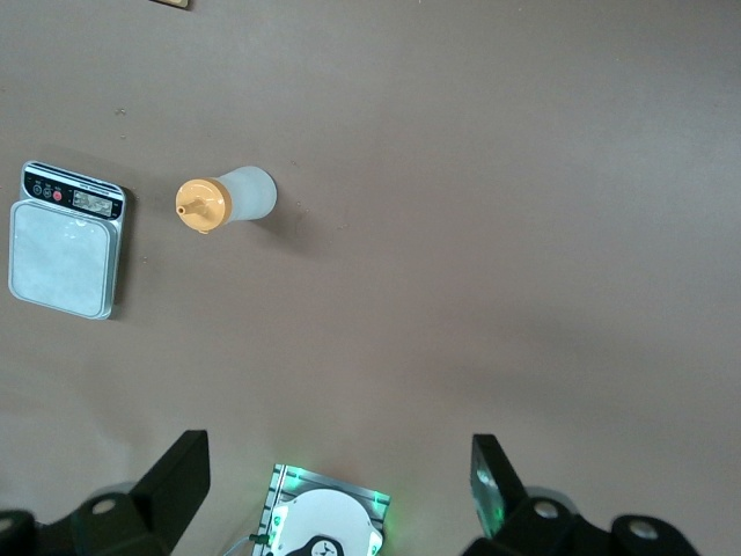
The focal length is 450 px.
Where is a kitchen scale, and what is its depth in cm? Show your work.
Location: (65, 239)
Opposite edges: (53, 309), (75, 173)
Span in the image = √((75 − 53)² + (309 − 173)²) = 138 px
Actual span ≈ 19.9 cm
Distance from the camera = focal length × actual span ÷ span in the image = 450 × 19.9 ÷ 138 = 64.9 cm
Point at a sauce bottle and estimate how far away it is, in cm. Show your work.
Location: (226, 198)
Opposite edges: (220, 177), (232, 221)
Span in the image = √((232 − 220)² + (221 − 177)²) = 46 px
Actual span ≈ 4.8 cm
Distance from the camera = focal length × actual span ÷ span in the image = 450 × 4.8 ÷ 46 = 47.0 cm
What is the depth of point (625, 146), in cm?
55.5
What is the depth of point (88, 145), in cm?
61.1
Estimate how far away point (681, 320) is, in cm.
60.8
